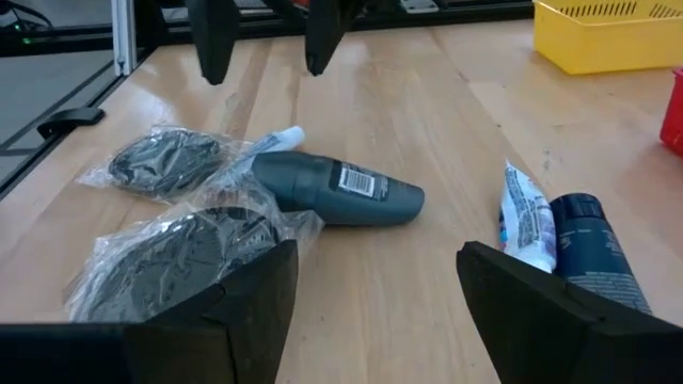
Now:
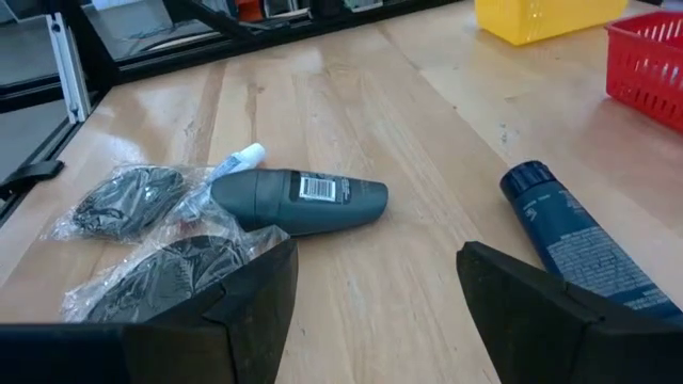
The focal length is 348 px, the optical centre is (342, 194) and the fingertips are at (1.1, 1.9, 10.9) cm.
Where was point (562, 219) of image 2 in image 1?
[595, 256]
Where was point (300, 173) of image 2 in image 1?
[341, 163]
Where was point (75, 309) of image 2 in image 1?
[106, 256]
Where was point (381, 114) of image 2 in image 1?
[423, 119]
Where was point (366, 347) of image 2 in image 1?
[383, 348]
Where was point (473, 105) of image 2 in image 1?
[518, 126]
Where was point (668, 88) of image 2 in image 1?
out of view
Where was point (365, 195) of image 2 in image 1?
[402, 196]
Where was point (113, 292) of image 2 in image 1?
[144, 247]
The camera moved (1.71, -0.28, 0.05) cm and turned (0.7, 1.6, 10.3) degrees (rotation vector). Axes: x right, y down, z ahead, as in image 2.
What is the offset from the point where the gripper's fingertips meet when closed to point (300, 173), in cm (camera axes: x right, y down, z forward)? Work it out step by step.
Same point in image 1: (341, 163)
Lens distortion: small
Corrected for the turn = (341, 163) rotated by (-0.7, -1.6, -10.3) degrees = (326, 169)
Shift in x = 326 - 300 = 26 px
Pixels from centre = 326 - 342 = -16 px
Depth = (focal length * move right - pixels from centre * move ahead) / shift = (348 * 1.71 - (-16) * 0.05) / 26 = (595.08 - (-0.8)) / 26 = 595.88 / 26 = 22.9 cm
Right of the camera = (x - centre x) * depth / focal length = (300 - 342) * 22.9 / 348 = -2.8 cm
Down from the camera = (y - centre y) * depth / focal length = (173 - 194) * 22.9 / 348 = -1.4 cm
From the fingertips = (right, down, depth) - fingertips = (-2.8, -1.4, 22.9) - (1.1, 1.9, 10.9) = (-3.9, -3.3, 12.0) cm
Would closing now pinch that exact spot? no
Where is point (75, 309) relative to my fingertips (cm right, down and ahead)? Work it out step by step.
Same point in image 1: (106, 256)
Lens distortion: small
Corrected for the turn = (106, 256) rotated by (-0.7, -1.6, -10.3) degrees = (107, 305)
Shift in x = 107 - 75 = 32 px
Pixels from centre = 107 - 342 = -235 px
Depth = (focal length * move right - pixels from centre * move ahead) / shift = (348 * 1.71 - (-235) * 0.05) / 32 = (595.08 - (-11.75)) / 32 = 606.83 / 32 = 19.0 cm
Right of the camera ~ -14.8 cm
Down from the camera ~ 6.4 cm
From the fingertips = (right, down, depth) - fingertips = (-14.8, 6.4, 19.0) - (1.1, 1.9, 10.9) = (-15.9, 4.5, 8.1) cm
Would closing now pinch that exact spot? no
